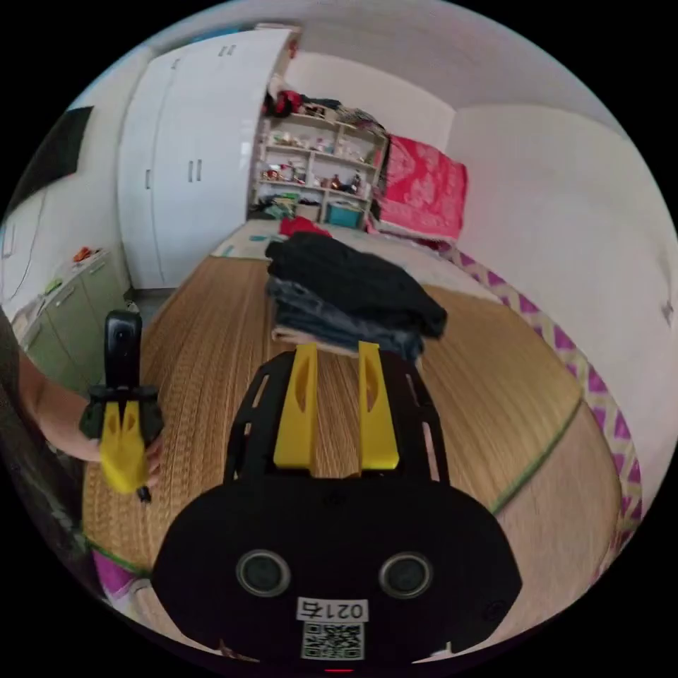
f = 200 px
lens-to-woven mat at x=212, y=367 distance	0.50 m.
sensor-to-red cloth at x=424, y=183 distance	2.14 m.
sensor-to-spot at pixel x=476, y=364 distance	0.81 m.
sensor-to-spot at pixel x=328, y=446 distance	0.42 m.
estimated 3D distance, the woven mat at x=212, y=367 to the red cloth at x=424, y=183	3.27 m.
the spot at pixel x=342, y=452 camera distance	0.42 m.
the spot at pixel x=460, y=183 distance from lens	2.11 m.
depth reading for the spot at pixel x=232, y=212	1.85 m.
